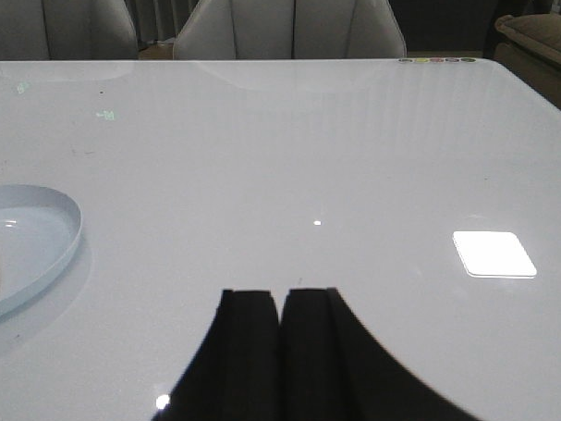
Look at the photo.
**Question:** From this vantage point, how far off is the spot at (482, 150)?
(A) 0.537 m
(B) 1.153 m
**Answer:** (A) 0.537 m

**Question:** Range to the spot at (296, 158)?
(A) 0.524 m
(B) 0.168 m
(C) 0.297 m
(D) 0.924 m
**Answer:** (A) 0.524 m

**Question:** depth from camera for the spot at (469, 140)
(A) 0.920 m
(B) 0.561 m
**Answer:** (B) 0.561 m

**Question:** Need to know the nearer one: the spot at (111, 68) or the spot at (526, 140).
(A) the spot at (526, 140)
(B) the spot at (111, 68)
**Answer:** (A) the spot at (526, 140)

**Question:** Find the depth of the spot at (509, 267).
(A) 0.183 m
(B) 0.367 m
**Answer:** (B) 0.367 m

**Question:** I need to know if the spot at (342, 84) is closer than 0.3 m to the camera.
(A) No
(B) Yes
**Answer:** (A) No

